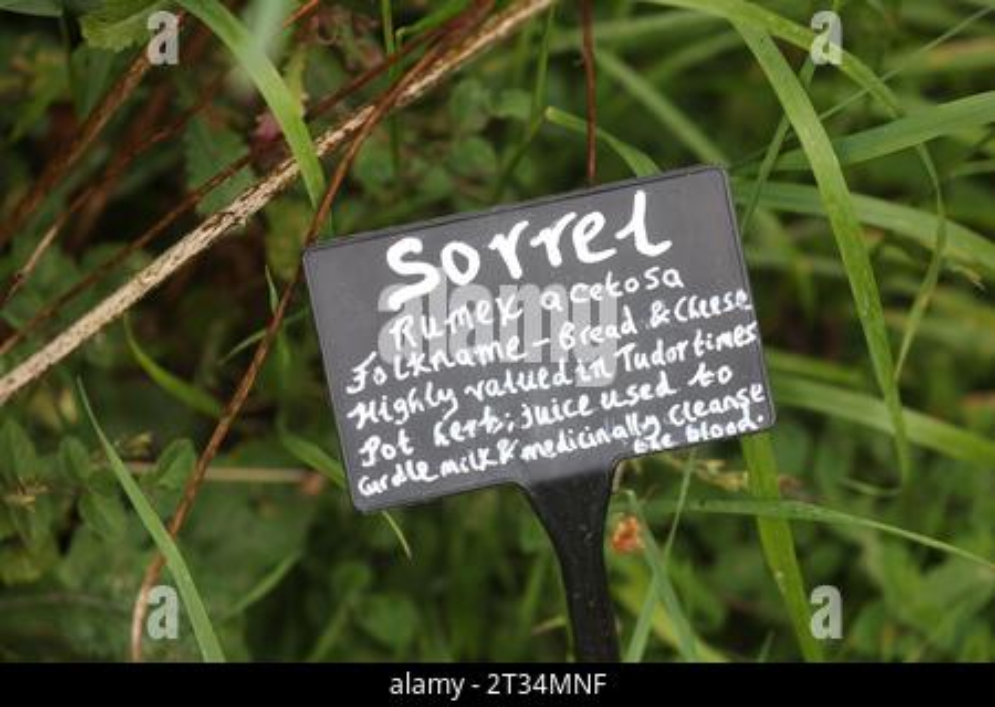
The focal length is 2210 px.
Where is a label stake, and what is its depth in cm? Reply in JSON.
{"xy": [582, 557], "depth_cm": 52.3}
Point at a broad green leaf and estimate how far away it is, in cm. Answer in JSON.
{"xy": [841, 222], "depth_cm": 52.0}
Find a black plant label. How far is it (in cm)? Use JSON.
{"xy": [540, 336], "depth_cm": 51.7}
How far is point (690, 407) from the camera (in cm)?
52.2
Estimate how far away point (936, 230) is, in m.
0.569
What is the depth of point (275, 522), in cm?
64.2
